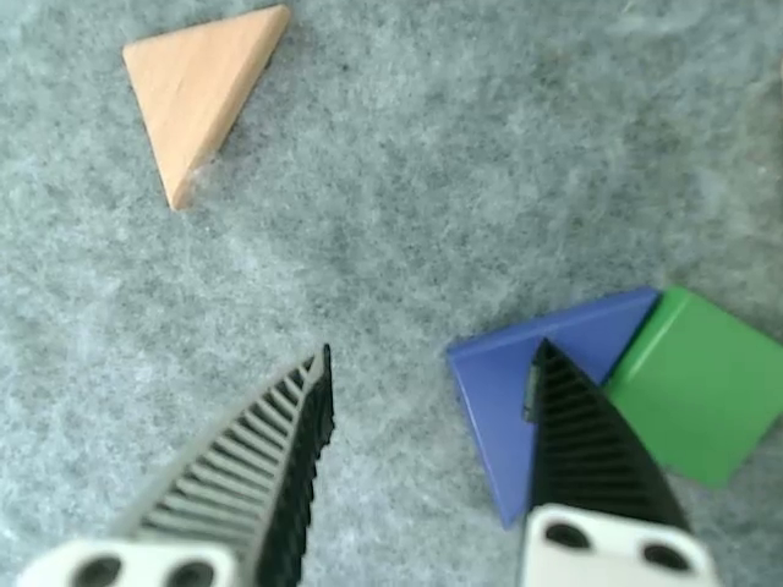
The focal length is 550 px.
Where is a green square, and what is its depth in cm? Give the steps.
Pixel: (697, 382)
Opposite edges: (630, 347), (763, 432)
Size in pixels = sqrt((763 - 630)^2 + (432 - 347)^2) = 158 px
Physical size ≈ 3.5 cm
Depth = focal length * physical size / size in pixels = 550 * 3.5 / 158 = 12.2 cm
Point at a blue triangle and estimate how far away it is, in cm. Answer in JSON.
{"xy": [593, 330], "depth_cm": 12.4}
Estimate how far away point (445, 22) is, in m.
0.117
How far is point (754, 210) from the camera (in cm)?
12.1
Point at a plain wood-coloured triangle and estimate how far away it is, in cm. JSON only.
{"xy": [193, 73], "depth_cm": 11.4}
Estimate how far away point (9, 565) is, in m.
0.158
